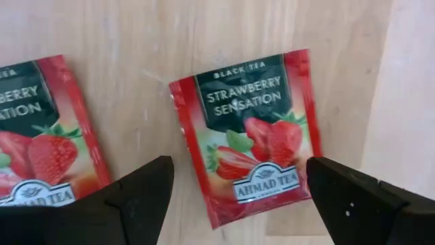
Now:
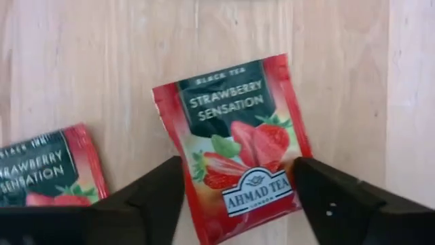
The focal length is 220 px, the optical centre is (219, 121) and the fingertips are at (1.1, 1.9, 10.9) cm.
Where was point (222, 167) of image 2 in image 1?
[234, 160]
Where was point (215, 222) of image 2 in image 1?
[225, 207]
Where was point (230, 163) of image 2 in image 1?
[242, 157]
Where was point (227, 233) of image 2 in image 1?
[234, 216]
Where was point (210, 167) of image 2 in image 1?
[222, 160]
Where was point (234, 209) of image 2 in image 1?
[242, 198]
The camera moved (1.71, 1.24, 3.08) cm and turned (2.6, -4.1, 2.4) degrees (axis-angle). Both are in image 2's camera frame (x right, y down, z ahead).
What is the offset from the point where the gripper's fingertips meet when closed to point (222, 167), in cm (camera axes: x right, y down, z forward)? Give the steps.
Same point in image 1: (234, 160)
Lens distortion: small
Corrected for the turn = (234, 160) rotated by (-2.6, 4.1, -2.4) degrees = (252, 170)
Disparity in x = 252 − 222 = 30 px
Pixels from centre = 252 − 219 = 33 px
Depth = (focal length × move right − pixels from centre × move ahead) ÷ disparity = (220 × 1.71 − 33 × 3.08) ÷ 30 = (376.2 − 101.64) ÷ 30 = 274.56 ÷ 30 = 9.2 cm
Right of the camera = (x − centre x) × depth ÷ focal length = (222 − 219) × 9.2 ÷ 220 = 0.1 cm
Down from the camera = (y − centre y) × depth ÷ focal length = (167 − 121) × 9.2 ÷ 220 = 1.9 cm
Offset = (right, down, depth) − fingertips = (0.1, 1.9, 9.2) − (1.1, 1.9, 10.9) = (-1.0, 0.0, -1.7) cm
Would the fingertips close on that exact spot? yes
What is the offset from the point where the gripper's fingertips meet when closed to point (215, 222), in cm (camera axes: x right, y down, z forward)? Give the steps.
Same point in image 1: (225, 207)
Lens distortion: small
Corrected for the turn = (225, 207) rotated by (-2.6, 4.1, -2.4) degrees = (245, 219)
Disparity in x = 245 − 215 = 30 px
Pixels from centre = 245 − 219 = 26 px
Depth = (focal length × move right − pixels from centre × move ahead) ÷ disparity = (220 × 1.71 − 26 × 3.08) ÷ 30 = (376.2 − 80.08) ÷ 30 = 296.12 ÷ 30 = 9.9 cm
Right of the camera = (x − centre x) × depth ÷ focal length = (215 − 219) × 9.9 ÷ 220 = -0.2 cm
Down from the camera = (y − centre y) × depth ÷ focal length = (222 − 121) × 9.9 ÷ 220 = 4.5 cm
Offset = (right, down, depth) − fingertips = (-0.2, 4.5, 9.9) − (1.1, 1.9, 10.9) = (-1.3, 2.6, -1.0) cm
Would the fingertips close on that exact spot? no
